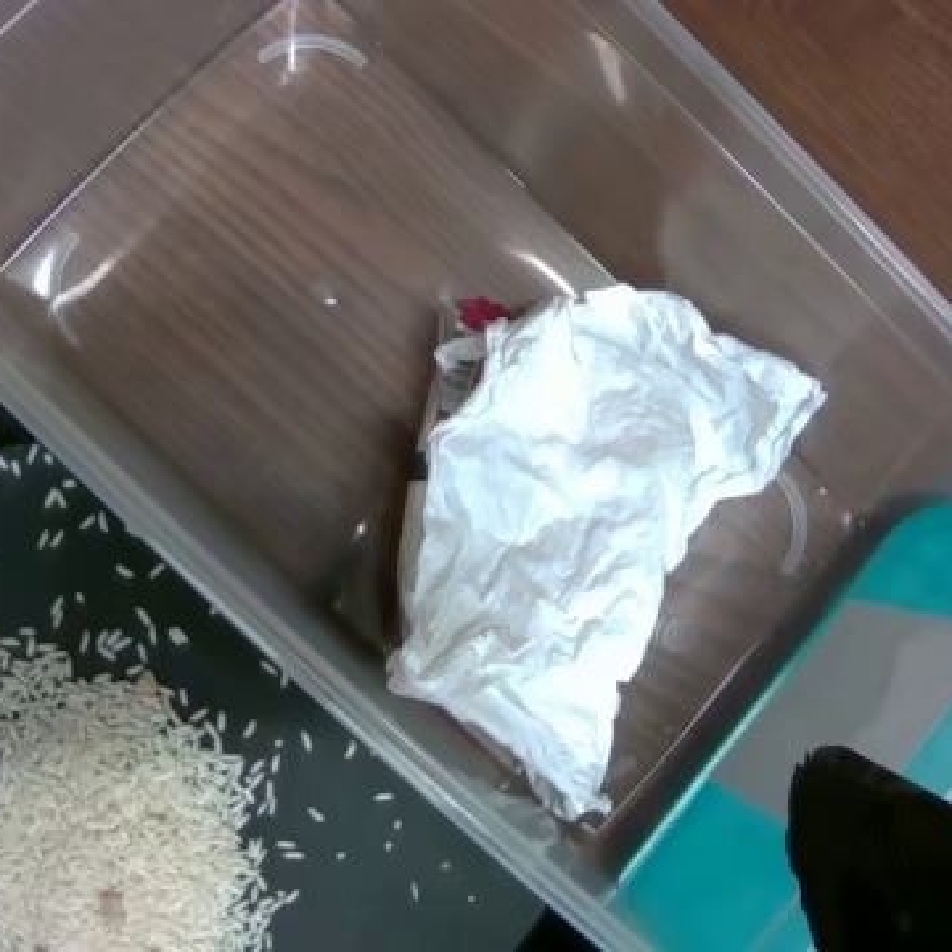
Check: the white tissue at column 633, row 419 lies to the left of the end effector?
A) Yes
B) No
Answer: B
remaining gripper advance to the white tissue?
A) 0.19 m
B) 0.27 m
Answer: A
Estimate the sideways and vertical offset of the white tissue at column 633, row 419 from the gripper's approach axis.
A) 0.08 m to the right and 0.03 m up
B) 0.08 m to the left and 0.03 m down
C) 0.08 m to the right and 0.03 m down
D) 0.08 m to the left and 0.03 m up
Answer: C
